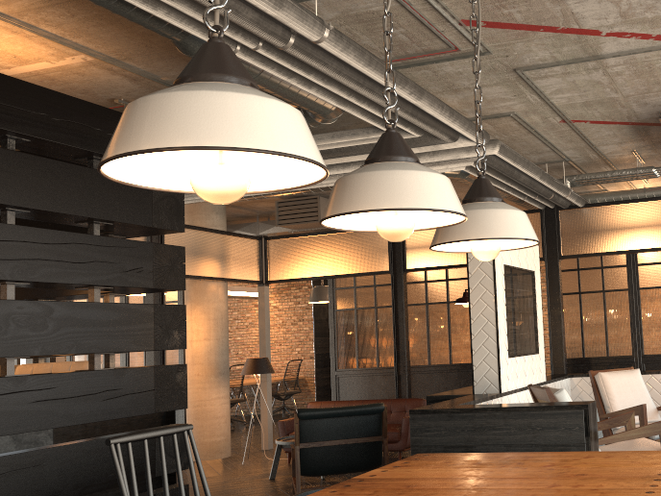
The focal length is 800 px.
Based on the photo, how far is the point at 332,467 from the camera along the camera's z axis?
6.50 meters

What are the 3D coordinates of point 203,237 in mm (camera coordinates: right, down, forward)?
(-1426, -113, 9976)

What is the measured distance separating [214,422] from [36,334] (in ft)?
18.7

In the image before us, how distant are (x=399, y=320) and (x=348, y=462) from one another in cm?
353

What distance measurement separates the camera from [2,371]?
4638mm

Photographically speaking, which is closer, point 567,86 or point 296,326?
point 567,86

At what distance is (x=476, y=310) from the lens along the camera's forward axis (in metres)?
6.21

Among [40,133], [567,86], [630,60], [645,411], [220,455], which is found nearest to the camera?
[40,133]

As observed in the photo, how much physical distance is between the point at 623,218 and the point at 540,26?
14.8ft

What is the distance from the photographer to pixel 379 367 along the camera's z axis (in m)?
11.1

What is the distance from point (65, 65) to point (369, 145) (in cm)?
201

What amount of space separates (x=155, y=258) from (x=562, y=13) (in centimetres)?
293

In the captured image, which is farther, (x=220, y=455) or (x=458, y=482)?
(x=220, y=455)

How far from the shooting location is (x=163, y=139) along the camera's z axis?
127 centimetres

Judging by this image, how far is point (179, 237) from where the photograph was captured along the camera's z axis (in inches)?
379

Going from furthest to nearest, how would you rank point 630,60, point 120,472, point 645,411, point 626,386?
point 626,386 → point 645,411 → point 630,60 → point 120,472

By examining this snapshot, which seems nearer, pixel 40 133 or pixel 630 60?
pixel 40 133

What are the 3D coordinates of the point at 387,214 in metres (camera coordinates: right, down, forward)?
(0.14, -0.08, 1.96)

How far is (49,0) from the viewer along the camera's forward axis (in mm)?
4572

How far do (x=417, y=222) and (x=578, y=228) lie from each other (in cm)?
715

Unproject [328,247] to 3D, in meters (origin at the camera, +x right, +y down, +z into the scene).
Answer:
(-0.01, 0.00, 10.47)

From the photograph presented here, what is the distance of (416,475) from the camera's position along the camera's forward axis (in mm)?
2813

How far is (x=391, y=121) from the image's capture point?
2.03m
